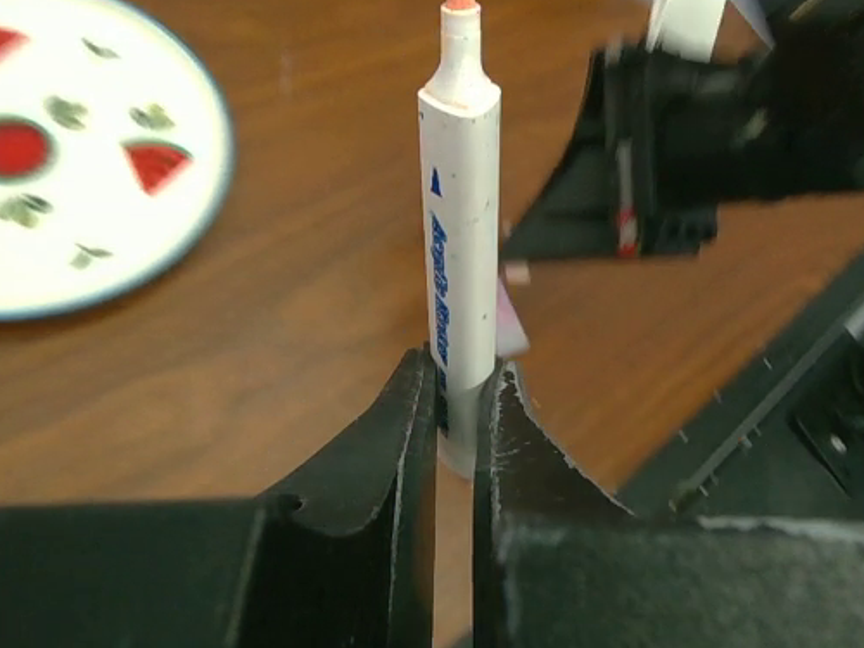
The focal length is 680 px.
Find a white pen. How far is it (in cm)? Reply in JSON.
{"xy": [460, 99], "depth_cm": 9.6}
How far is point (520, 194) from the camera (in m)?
0.483
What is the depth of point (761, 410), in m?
0.492
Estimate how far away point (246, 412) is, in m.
0.339
